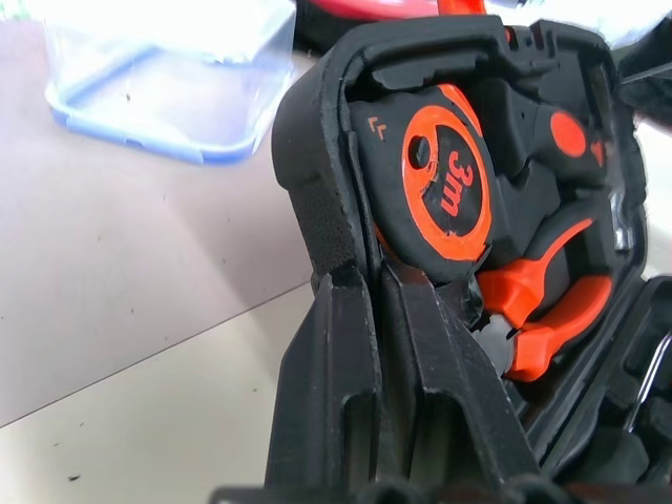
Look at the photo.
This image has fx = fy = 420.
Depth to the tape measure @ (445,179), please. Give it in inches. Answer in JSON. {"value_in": 5}
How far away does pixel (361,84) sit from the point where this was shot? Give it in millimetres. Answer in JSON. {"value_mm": 104}
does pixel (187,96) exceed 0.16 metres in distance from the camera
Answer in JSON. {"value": true}
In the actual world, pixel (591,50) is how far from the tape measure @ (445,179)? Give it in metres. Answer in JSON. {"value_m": 0.16}
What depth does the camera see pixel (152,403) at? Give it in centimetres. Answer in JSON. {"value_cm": 14}
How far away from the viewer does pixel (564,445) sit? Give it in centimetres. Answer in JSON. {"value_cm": 15}
